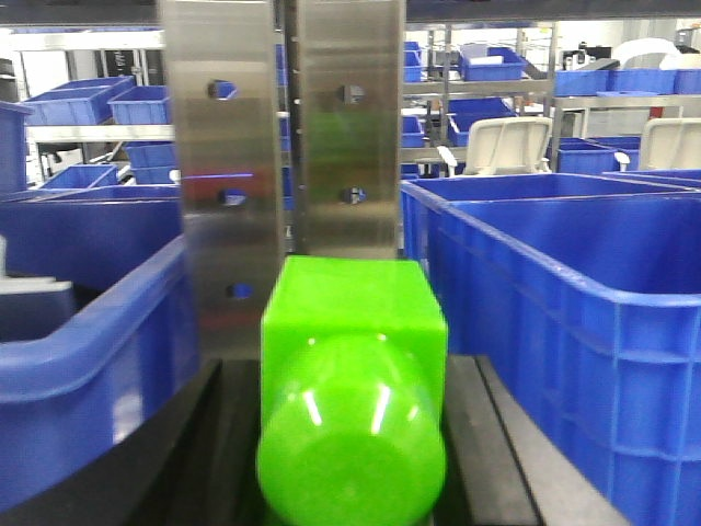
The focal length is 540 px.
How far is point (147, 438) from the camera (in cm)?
8.6
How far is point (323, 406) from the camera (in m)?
0.082
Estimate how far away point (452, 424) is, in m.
0.092
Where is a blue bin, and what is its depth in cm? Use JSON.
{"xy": [570, 318], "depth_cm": 30.5}
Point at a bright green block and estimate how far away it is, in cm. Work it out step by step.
Position in the image: (353, 362)
Edge pixels: (261, 390), (444, 391)
Span in pixels = √((444 − 261)² + (391 − 390)²) = 183 px
True span ≈ 3.2 cm
Distance = focal length × true span / span in pixels = 540 × 3.2 / 183 = 9.4 cm
